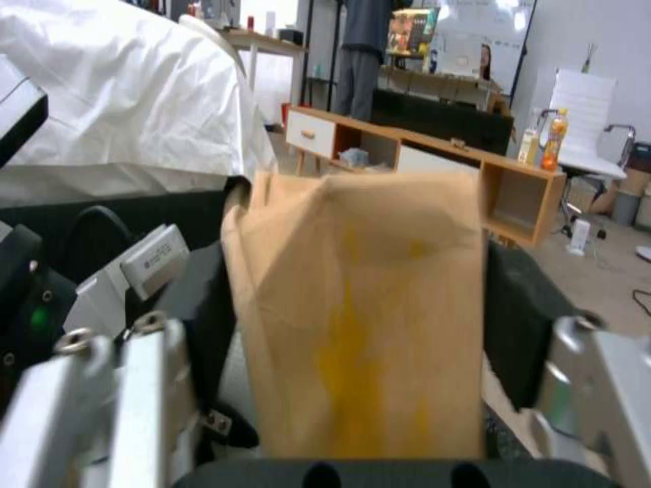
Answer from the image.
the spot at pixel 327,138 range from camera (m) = 2.2
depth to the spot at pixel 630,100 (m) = 3.4
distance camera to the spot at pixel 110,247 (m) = 0.5
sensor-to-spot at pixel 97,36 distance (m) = 0.5
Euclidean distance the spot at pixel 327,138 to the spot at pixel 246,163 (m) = 1.6
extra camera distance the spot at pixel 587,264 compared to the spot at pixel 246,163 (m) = 1.3
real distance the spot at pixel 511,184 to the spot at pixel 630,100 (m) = 2.9
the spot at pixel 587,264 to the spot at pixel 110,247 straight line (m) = 2.4
